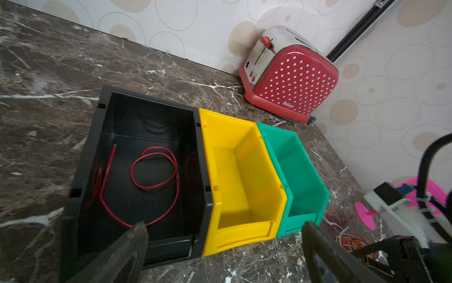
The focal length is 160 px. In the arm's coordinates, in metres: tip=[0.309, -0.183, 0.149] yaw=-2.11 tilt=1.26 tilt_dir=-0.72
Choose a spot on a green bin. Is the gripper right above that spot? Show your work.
Green bin: pixel (306, 192)
Spot straight below the gripper: (174, 258)
Error right in the picture: about 0.244 m
Error up in the picture: about 0.120 m
Picture right, in the arm's axes = (cos(yaw), sin(yaw)) = (cos(-2.11), sin(-2.11)) = (-0.513, -0.858)
Picture up, in the arm's axes = (-sin(yaw), cos(yaw)) = (0.858, -0.513)
Move = error right * picture right + error up * picture up = 0.244 * (-0.513, -0.858) + 0.120 * (0.858, -0.513) = (-0.022, -0.271) m
Target = tip + move = (0.309, -0.183) + (-0.022, -0.271) = (0.287, -0.454) m
Distance to move = sqrt((-0.022)^2 + (-0.271)^2) = 0.272 m
Lined up (within 0.02 m)? 0.272 >= 0.02, so no
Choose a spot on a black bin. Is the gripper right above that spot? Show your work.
Black bin: pixel (137, 122)
Spot straight below the gripper: (174, 258)
Error right in the picture: about -0.087 m
Error up in the picture: about 0.146 m
Picture right, in the arm's axes = (cos(yaw), sin(yaw)) = (cos(-2.11), sin(-2.11)) = (-0.513, -0.858)
Picture up, in the arm's axes = (-sin(yaw), cos(yaw)) = (0.858, -0.513)
Move = error right * picture right + error up * picture up = -0.087 * (-0.513, -0.858) + 0.146 * (0.858, -0.513) = (0.170, 0.000) m
Target = tip + move = (0.309, -0.183) + (0.170, 0.000) = (0.479, -0.183) m
Distance to move = sqrt(0.170^2 + 0.000^2) = 0.170 m
Lined up (within 0.02 m)? 0.170 >= 0.02, so no
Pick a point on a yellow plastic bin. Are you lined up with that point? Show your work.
Yellow plastic bin: pixel (248, 193)
Spot straight below the gripper: (174, 258)
Error right in the picture: about 0.120 m
Error up in the picture: about 0.103 m
Picture right, in the arm's axes = (cos(yaw), sin(yaw)) = (cos(-2.11), sin(-2.11)) = (-0.513, -0.858)
Picture up, in the arm's axes = (-sin(yaw), cos(yaw)) = (0.858, -0.513)
Move = error right * picture right + error up * picture up = 0.120 * (-0.513, -0.858) + 0.103 * (0.858, -0.513) = (0.027, -0.156) m
Target = tip + move = (0.309, -0.183) + (0.027, -0.156) = (0.336, -0.339) m
Distance to move = sqrt(0.027^2 + (-0.156)^2) = 0.158 m
Lined up (within 0.02 m)? 0.158 >= 0.02, so no
